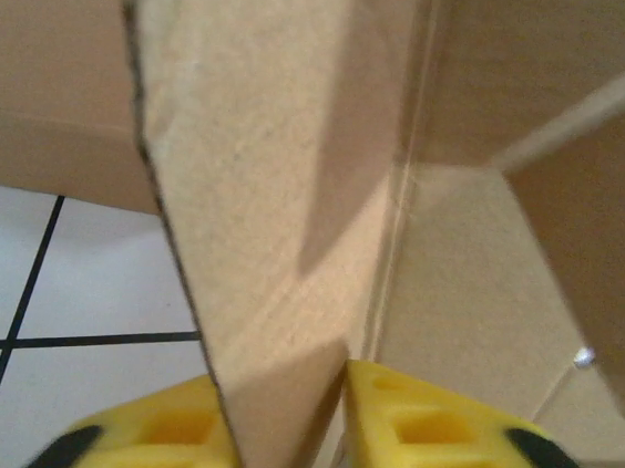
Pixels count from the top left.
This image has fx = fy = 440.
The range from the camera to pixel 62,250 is 0.19 m.
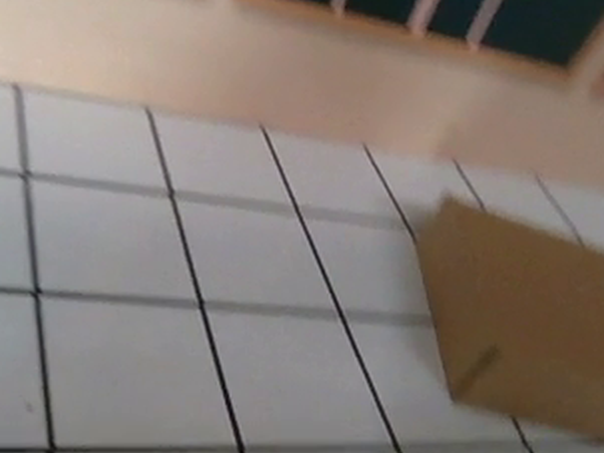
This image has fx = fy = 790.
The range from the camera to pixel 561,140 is 0.77 m.
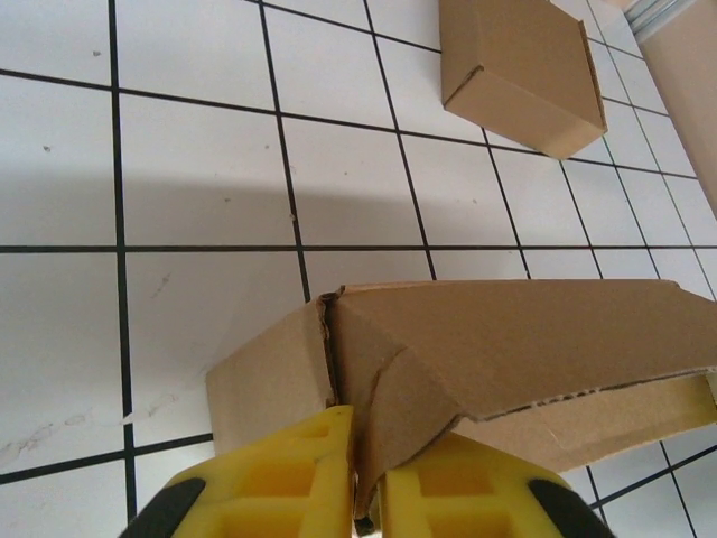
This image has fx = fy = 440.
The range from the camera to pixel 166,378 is 0.22 m.
